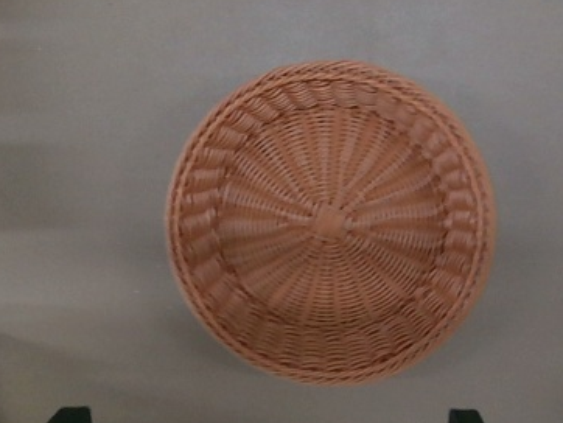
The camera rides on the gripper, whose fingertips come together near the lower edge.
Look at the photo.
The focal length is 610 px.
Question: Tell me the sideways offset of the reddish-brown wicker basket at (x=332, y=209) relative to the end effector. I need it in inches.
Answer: right by 1 in

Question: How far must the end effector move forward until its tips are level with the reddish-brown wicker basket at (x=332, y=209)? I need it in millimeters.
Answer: 421 mm

